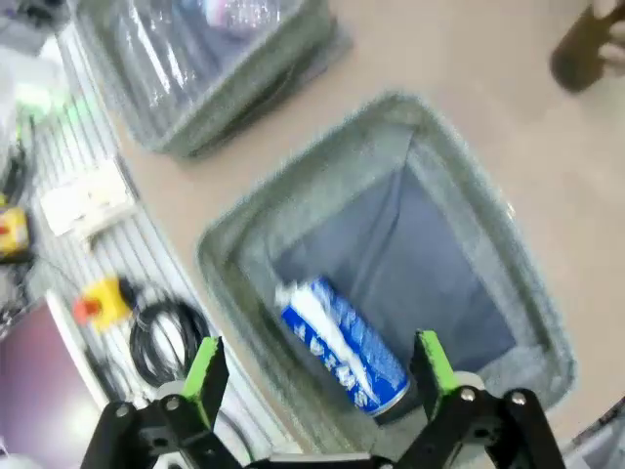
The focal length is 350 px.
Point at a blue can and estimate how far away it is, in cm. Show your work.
Location: (322, 318)
Edges: (321, 361), (365, 323)
Apparent size = √((365 - 321)² + (361 - 323)²) = 58 px
Actual size ≈ 4.9 cm
Distance from the camera = focal length × actual size / apparent size = 350 × 4.9 / 58 = 29.6 cm
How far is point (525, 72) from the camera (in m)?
0.28
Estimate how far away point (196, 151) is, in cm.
33.5
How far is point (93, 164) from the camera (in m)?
0.57
